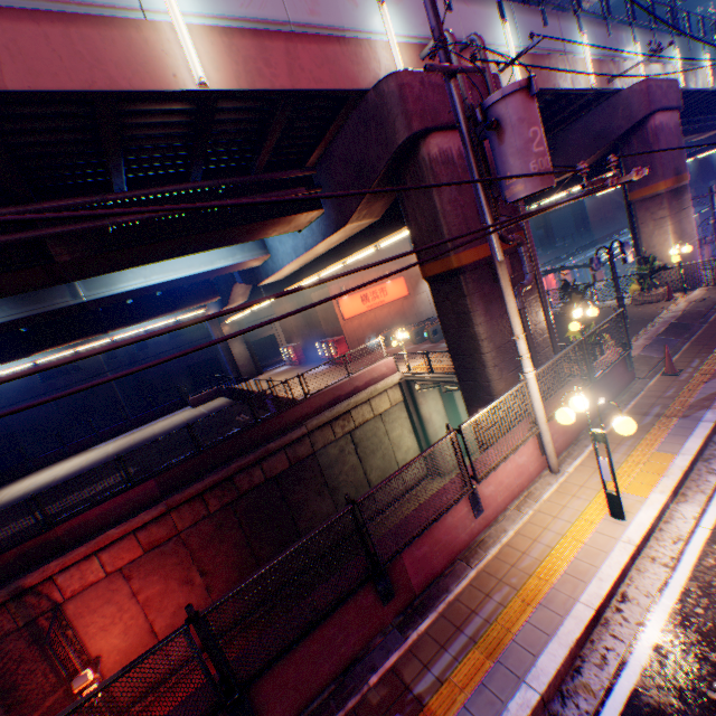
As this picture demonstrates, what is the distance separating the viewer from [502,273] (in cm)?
690

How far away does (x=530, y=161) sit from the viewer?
18.3 ft

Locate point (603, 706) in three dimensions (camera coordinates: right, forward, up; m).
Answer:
(2.78, 4.05, -3.95)

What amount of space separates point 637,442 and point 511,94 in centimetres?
733

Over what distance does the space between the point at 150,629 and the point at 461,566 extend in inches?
515

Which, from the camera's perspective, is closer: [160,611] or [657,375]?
[657,375]

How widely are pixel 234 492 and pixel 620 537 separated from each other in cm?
1305

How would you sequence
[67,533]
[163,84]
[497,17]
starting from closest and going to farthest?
1. [163,84]
2. [497,17]
3. [67,533]

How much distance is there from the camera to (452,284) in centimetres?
934

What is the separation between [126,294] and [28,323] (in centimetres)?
331

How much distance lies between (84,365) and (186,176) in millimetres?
38457

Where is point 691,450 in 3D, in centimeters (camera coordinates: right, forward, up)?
(656, 704, -181)

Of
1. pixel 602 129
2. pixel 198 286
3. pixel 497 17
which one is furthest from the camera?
pixel 198 286

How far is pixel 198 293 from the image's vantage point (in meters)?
24.9

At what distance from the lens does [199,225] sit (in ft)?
31.4

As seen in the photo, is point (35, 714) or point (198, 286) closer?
point (35, 714)

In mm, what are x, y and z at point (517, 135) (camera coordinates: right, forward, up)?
(2467, 5539, 3436)

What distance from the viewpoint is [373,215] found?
11.2 meters

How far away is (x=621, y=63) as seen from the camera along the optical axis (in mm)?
15367

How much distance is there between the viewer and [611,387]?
380 inches

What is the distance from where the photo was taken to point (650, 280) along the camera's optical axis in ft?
53.7

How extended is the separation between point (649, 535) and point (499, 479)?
7.76 feet

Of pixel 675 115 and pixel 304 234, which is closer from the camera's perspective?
pixel 304 234
